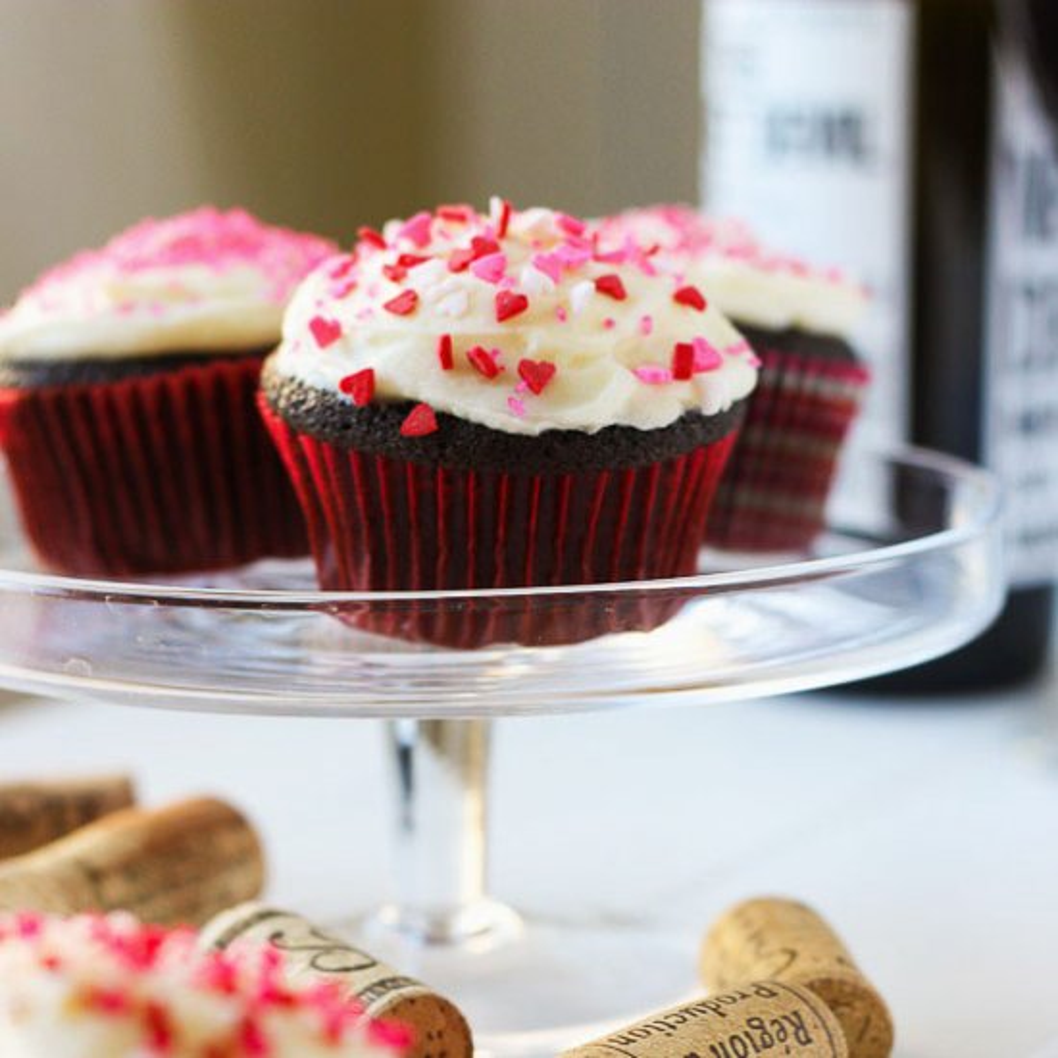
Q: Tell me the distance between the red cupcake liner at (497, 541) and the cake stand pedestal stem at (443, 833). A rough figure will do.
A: 6 cm
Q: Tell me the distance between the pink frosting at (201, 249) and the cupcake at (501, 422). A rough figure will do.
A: 10 cm
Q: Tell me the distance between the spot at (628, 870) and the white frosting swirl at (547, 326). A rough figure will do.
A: 15 cm
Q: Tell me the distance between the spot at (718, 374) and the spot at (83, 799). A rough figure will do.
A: 15 cm
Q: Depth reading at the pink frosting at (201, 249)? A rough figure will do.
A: 53 cm
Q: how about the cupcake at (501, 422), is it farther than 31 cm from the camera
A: Yes
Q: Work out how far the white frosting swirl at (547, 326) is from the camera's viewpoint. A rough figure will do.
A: 45 cm
